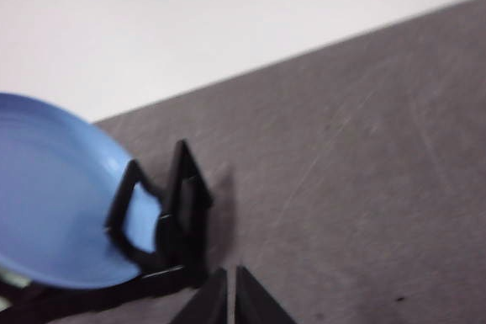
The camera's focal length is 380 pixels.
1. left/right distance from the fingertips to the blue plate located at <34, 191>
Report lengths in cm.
left 16.7 cm
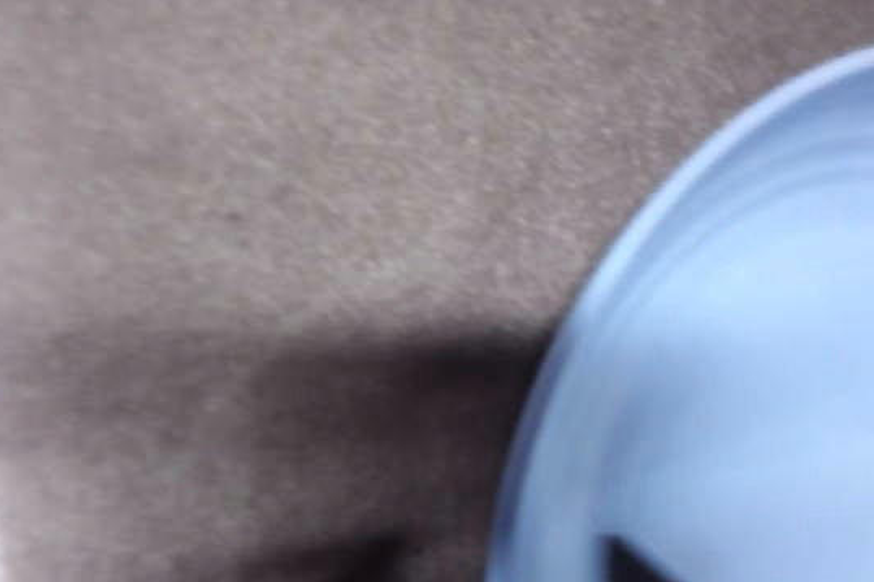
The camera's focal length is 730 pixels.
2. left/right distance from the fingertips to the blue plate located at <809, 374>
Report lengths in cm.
right 6.7 cm
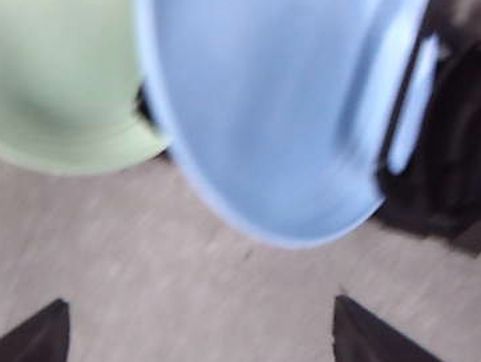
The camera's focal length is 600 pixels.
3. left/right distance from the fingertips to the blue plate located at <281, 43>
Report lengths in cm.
right 4.0 cm
